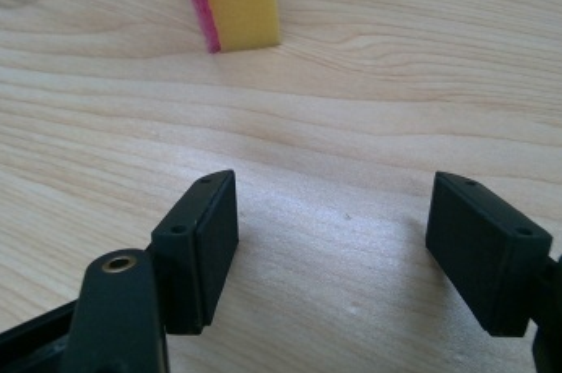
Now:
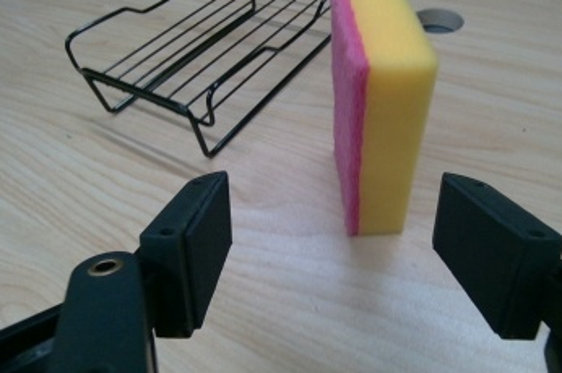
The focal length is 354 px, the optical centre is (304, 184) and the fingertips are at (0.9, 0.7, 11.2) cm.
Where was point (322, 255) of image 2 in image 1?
[173, 76]
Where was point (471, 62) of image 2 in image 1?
out of view
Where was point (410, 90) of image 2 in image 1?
out of view
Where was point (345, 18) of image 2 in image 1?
out of view
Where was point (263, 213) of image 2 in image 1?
[95, 37]
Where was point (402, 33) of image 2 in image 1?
out of view
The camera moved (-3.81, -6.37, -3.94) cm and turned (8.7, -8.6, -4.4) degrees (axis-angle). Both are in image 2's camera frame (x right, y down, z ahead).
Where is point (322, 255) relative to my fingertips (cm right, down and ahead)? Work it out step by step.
In image 1: (173, 76)
Lens distortion: small
Without the rotation = (173, 76) rotated by (-8.7, 8.6, 4.4) degrees = (240, 129)
Parallax in y = 129 − 255 = -126 px
Pixels from centre = 129 − 184 = -55 px
Depth = (focal length × move down − pixels from centre × move ahead) ÷ parallax = (354 × (-6.37) − (-55) × (-3.94)) ÷ (-126) = (-2254.98 − 216.7) ÷ (-126) = -2471.68 ÷ (-126) = 19.6 cm
Right of the camera = (x − centre x) × depth ÷ focal length = (322 − 304) × 19.6 ÷ 354 = 1.0 cm
Down from the camera = (y − centre y) × depth ÷ focal length = (255 − 184) × 19.6 ÷ 354 = 3.9 cm
Offset = (right, down, depth) − fingertips = (1.0, 3.9, 19.6) − (0.9, 0.7, 11.2) = (0.1, 3.2, 8.4) cm
Is that point where the fingertips would close? no
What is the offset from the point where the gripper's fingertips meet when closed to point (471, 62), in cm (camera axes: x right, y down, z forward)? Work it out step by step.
In image 1: out of view, so can't triangulate
Estimated depth ≈ 29.4 cm
Right of the camera = (x − centre x) × depth ÷ focal length = (471 − 304) × 29.4 ÷ 354 = 13.9 cm
Down from the camera = (y − centre y) × depth ÷ focal length = (62 − 184) × 29.4 ÷ 354 = -10.1 cm
Offset = (right, down, depth) − fingertips = (13.9, -10.1, 29.4) − (0.9, 0.7, 11.2) = (13.0, -10.8, 18.2) cm
Is that point where the fingertips would close? no
